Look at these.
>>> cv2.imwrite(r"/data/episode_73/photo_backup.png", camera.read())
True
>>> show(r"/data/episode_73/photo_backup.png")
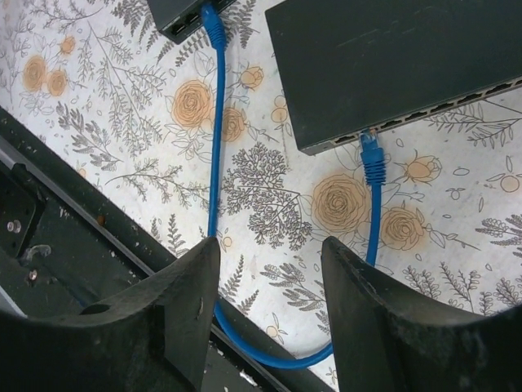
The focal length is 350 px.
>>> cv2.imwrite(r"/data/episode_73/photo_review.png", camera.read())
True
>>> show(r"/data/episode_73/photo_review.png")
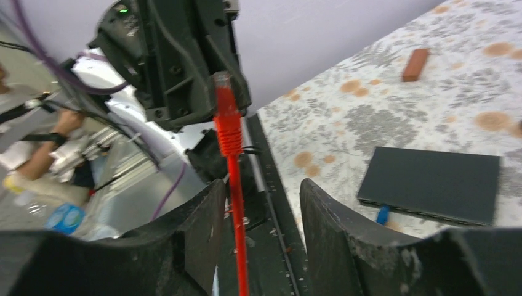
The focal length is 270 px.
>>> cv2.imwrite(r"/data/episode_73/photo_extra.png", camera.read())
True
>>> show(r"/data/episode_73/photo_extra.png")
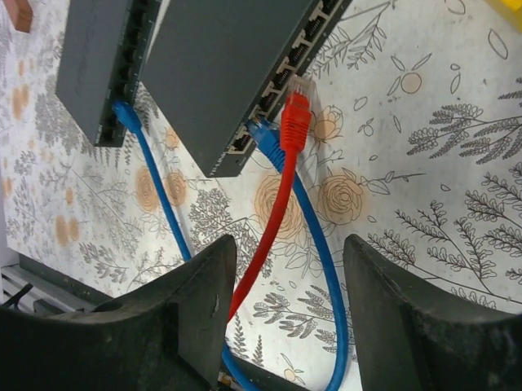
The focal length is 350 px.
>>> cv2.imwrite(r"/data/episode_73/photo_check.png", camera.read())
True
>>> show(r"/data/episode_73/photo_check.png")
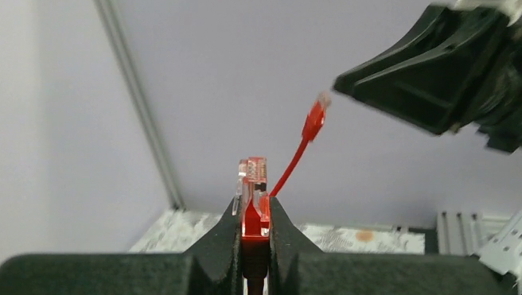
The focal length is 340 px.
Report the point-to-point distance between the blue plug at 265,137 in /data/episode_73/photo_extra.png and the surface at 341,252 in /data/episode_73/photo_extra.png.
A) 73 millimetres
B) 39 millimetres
A

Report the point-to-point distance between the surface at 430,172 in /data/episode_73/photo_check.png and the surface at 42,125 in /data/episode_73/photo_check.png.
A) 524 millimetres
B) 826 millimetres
B

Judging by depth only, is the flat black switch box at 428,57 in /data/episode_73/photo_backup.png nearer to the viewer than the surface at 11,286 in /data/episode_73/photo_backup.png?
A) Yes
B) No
A

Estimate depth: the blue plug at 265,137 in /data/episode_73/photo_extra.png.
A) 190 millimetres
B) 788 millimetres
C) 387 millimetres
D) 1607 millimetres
A

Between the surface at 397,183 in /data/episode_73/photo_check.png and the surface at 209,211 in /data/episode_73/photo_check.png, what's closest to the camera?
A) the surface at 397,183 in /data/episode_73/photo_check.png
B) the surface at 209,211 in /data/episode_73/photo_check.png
A

